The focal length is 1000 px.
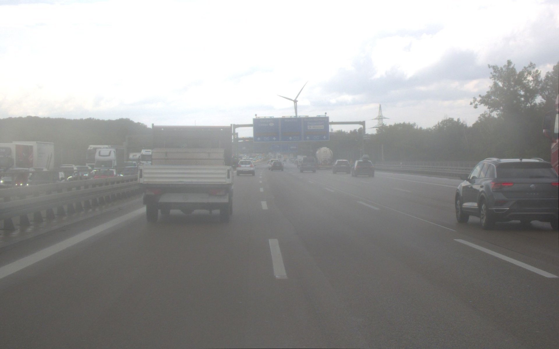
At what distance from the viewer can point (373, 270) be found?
1327 centimetres

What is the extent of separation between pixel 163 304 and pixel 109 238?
335 inches

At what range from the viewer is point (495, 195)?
19.7m

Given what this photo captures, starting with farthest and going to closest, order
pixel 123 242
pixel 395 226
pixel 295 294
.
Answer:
pixel 395 226, pixel 123 242, pixel 295 294

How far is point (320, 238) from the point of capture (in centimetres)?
1839

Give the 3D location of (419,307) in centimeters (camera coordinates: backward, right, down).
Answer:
(-987, 141, 134)

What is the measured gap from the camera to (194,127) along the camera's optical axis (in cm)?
2359

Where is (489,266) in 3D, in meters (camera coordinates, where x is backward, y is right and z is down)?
(-13.78, 2.93, 1.32)

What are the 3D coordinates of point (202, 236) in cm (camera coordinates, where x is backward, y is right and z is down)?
(-1874, -141, 123)

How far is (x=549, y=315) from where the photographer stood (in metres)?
9.50

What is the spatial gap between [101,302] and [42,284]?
64.2 inches

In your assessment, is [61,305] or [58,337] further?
[61,305]

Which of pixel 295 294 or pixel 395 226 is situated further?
pixel 395 226

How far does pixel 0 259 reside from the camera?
48.0 feet

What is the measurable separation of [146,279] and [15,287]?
1.59m

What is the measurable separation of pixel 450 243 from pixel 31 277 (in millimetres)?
7855

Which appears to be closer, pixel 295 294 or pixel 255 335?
pixel 255 335

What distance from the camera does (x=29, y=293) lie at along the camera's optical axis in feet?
36.0

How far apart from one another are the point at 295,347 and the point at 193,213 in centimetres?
1439

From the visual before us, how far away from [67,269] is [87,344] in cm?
523

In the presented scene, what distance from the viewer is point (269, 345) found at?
7.94 meters

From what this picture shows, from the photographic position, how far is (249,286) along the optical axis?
38.6ft

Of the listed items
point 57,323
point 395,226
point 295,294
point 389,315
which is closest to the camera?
point 57,323
